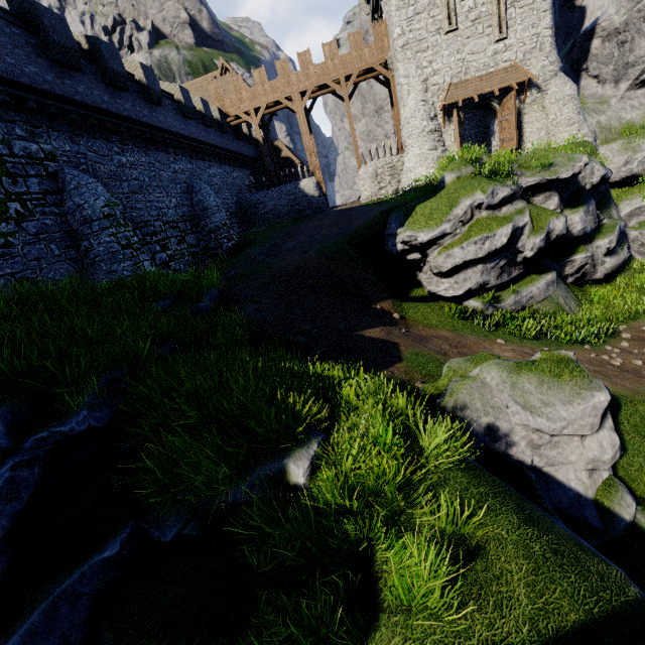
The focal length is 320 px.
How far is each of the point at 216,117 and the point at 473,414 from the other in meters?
30.5

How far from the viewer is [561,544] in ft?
12.7

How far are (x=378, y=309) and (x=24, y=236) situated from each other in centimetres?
1303

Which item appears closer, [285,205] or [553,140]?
[553,140]

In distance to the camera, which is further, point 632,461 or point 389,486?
point 632,461

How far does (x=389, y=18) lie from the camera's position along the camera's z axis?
896 inches

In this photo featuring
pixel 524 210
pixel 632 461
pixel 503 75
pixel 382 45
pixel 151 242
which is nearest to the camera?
pixel 632 461

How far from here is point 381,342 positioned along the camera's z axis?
1077 centimetres

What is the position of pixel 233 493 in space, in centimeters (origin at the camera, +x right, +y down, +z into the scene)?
(-129, 246, 465)

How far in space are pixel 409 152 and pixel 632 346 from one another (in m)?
19.3

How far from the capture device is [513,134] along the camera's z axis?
22.6 meters

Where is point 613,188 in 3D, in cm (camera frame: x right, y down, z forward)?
(2237, -1027, 2481)

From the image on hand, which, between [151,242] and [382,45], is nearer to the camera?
[151,242]

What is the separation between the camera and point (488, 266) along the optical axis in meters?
13.6

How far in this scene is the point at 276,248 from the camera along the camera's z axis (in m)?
19.0

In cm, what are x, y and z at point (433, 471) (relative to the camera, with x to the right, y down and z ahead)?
(154, 205, 446)

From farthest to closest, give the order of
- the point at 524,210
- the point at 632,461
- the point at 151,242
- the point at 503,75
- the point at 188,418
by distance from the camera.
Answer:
the point at 503,75
the point at 151,242
the point at 524,210
the point at 632,461
the point at 188,418

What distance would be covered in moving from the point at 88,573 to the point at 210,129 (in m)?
29.4

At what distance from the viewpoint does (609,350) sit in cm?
1198

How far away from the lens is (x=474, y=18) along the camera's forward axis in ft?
70.3

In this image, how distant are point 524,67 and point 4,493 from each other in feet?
105

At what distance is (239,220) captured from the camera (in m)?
29.5

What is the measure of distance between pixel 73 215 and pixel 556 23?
55.3 m
